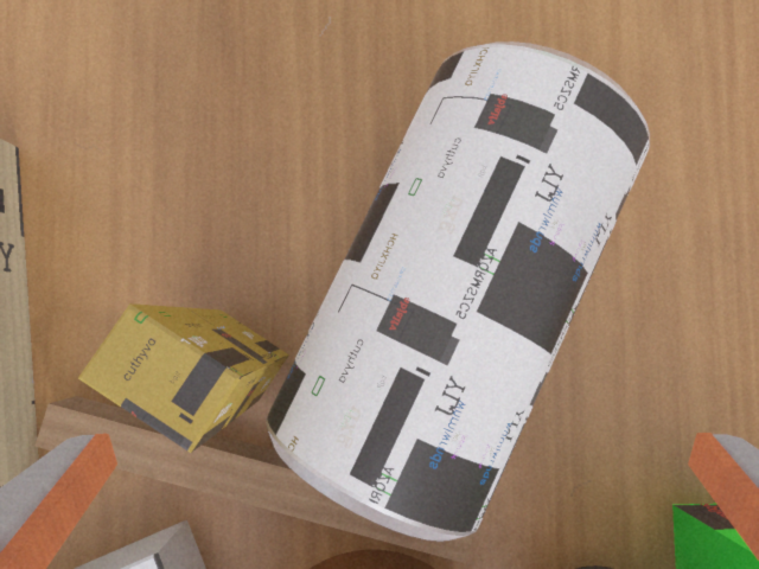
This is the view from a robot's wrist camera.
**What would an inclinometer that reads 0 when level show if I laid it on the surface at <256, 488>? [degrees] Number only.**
0

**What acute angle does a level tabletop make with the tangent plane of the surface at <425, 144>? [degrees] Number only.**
52

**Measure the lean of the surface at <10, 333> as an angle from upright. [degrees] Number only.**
0

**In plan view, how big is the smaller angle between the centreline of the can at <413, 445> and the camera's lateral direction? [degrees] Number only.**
64

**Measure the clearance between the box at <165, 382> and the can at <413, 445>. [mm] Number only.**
5

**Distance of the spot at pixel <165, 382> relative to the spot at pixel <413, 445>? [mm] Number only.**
56

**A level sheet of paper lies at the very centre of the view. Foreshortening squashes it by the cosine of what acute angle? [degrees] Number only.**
4

